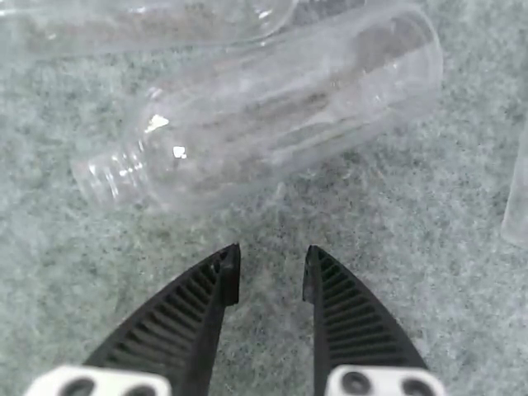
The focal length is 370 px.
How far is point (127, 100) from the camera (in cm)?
13.2
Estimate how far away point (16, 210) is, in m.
0.123
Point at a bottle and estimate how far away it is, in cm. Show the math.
Location: (242, 120)
Endpoints: (83, 192), (435, 33)
Apparent size = √((435 - 83)² + (192 - 33)²) = 386 px
True size ≈ 14.9 cm
Distance from the camera = focal length · true size / apparent size = 370 · 14.9 / 386 = 14.3 cm
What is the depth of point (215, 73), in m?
0.138
